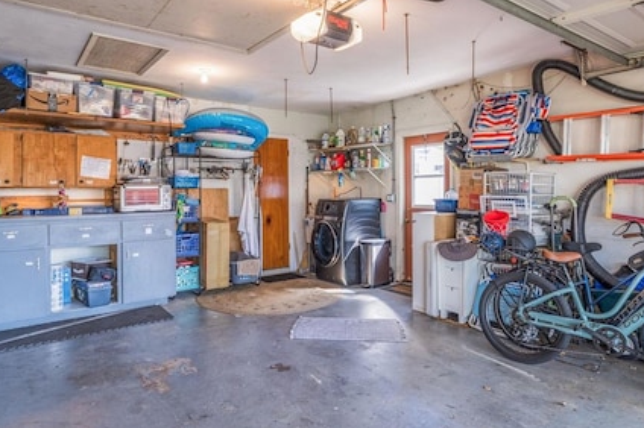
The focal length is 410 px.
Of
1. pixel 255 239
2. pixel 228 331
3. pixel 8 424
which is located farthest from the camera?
pixel 255 239

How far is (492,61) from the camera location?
3.93 m

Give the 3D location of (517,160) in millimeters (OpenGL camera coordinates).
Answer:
(2001, 564, -4220)

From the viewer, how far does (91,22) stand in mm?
2998

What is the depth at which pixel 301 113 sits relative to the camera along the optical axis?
6613mm

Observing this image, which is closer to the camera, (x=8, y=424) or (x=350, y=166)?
(x=8, y=424)

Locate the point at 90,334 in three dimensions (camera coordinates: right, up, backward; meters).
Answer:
(-2.10, -1.08, -3.80)

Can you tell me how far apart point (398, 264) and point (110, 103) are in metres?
4.13

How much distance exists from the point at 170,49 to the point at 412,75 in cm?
250

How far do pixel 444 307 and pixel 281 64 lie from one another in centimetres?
293

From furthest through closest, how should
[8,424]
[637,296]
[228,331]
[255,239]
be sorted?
[255,239]
[228,331]
[637,296]
[8,424]

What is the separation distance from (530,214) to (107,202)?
4631 millimetres

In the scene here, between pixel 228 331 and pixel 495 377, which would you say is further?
pixel 228 331

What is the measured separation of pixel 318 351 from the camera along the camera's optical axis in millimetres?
3402

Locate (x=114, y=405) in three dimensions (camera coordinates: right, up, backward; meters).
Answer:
(-1.26, -1.16, -2.58)

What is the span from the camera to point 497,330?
368cm

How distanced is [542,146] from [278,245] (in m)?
3.94

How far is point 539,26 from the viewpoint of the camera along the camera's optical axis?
2.72m

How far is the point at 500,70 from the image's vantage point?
4.26 meters

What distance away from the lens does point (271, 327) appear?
4.00 m

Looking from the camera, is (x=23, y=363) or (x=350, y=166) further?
(x=350, y=166)

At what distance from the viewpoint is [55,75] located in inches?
161

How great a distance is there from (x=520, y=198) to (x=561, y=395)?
175cm
